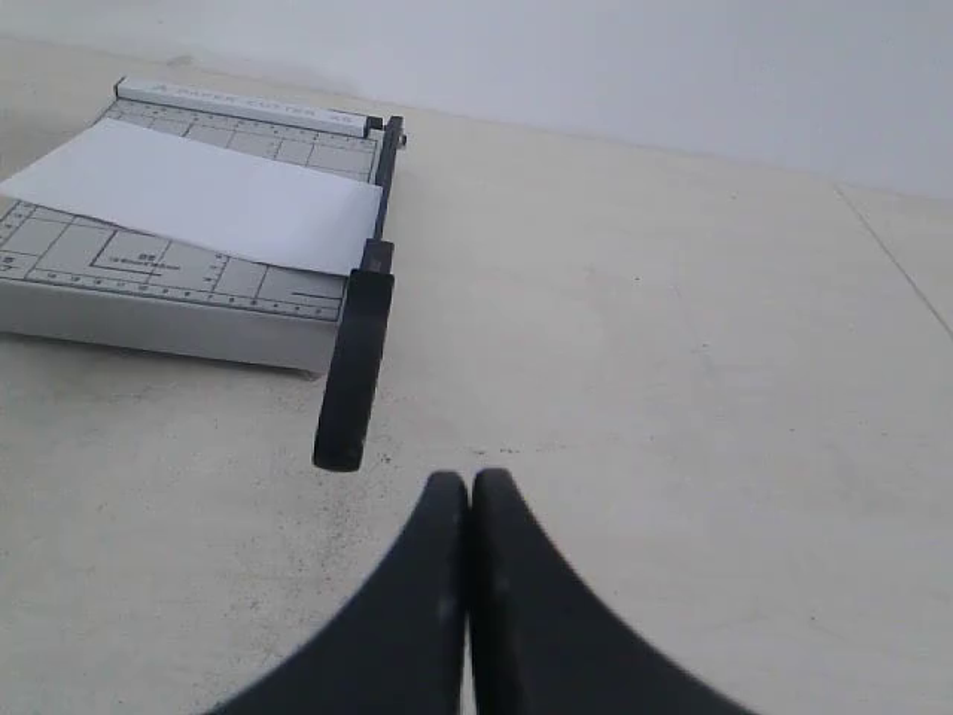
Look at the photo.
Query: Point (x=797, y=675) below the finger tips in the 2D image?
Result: Yes.
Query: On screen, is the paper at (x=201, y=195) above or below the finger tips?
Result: Above.
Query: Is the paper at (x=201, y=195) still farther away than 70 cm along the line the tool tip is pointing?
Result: No.
